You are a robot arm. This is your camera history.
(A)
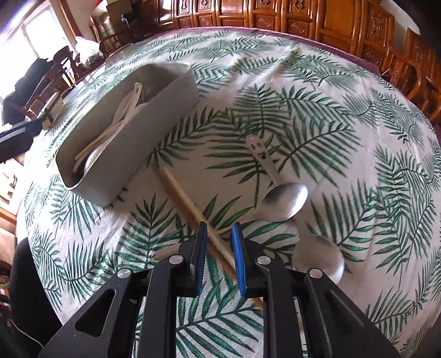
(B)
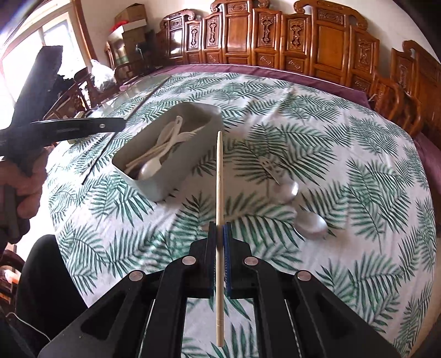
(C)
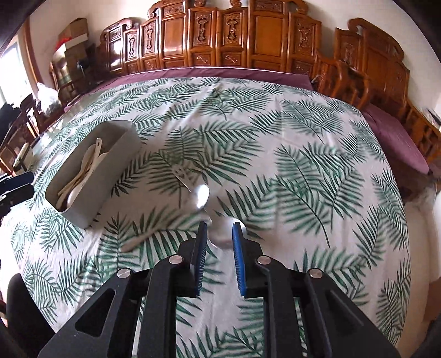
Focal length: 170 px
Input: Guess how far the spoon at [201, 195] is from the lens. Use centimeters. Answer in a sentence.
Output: The depth is 23.0 centimeters.
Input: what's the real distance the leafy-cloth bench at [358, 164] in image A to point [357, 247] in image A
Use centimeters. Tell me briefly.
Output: roughly 9.2 centimeters
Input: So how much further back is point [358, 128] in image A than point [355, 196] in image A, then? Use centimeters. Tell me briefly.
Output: Roughly 3.4 centimeters farther from the camera.
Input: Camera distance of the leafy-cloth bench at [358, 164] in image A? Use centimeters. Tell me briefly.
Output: Roughly 14.3 centimeters.
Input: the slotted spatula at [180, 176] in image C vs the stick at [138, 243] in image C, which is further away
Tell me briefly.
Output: The slotted spatula, by depth.
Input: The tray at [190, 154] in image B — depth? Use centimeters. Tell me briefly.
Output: Somewhere near 26.4 centimeters.
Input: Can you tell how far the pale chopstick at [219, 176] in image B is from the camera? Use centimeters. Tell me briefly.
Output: About 14.3 centimeters.
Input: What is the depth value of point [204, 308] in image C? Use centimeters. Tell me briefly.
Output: Looks like 14.6 centimeters.
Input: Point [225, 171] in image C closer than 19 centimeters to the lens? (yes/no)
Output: no
